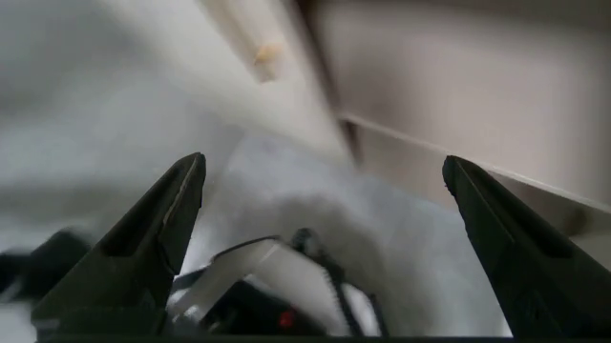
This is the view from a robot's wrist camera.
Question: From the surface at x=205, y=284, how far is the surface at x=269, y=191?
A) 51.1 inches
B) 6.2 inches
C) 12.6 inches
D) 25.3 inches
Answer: C

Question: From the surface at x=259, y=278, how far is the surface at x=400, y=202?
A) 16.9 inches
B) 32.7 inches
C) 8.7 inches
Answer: A

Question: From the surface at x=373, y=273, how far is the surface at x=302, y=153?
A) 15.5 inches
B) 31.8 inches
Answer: A

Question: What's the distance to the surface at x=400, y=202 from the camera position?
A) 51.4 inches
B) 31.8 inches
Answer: B

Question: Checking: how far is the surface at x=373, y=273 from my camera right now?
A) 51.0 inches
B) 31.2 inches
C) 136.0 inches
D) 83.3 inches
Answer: B

